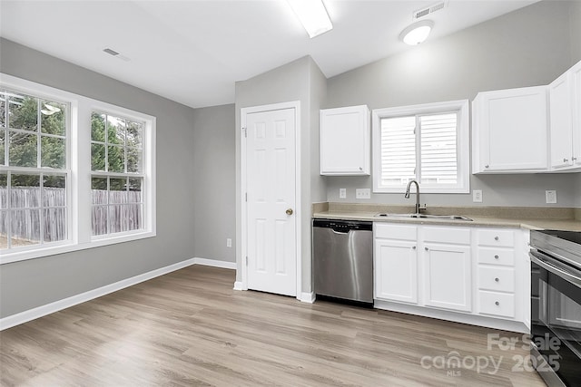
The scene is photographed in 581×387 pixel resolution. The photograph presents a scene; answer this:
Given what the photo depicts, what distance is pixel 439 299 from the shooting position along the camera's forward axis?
2521mm

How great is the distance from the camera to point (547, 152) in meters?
2.45

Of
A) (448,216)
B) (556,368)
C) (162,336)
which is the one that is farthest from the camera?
(448,216)

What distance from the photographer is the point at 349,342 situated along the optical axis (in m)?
2.18

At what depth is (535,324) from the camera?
1.80 meters

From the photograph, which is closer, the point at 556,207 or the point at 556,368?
the point at 556,368

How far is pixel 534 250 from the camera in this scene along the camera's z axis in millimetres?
1835

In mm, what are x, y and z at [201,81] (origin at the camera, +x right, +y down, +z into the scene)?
(-1150, -1448, 3508)

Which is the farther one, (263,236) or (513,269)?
(263,236)

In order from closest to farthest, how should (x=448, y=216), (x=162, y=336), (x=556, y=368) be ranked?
(x=556, y=368) → (x=162, y=336) → (x=448, y=216)

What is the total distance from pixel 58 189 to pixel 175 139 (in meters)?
1.76

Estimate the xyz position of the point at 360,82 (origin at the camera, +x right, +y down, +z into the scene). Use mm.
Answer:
(878, -1383, 3404)

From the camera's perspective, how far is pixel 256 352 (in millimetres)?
2049

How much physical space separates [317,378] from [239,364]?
55cm

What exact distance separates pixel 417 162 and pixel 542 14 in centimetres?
183

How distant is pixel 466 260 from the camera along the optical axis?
2.43 m

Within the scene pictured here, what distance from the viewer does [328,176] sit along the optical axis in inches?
139

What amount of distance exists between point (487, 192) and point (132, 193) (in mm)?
4359

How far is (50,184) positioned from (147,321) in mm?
1751

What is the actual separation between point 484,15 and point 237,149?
3020 mm

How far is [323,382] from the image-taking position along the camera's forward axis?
5.65ft

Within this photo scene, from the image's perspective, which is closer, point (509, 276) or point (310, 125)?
point (509, 276)

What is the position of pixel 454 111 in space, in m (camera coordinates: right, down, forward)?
(1.83, -0.92, 3.04)
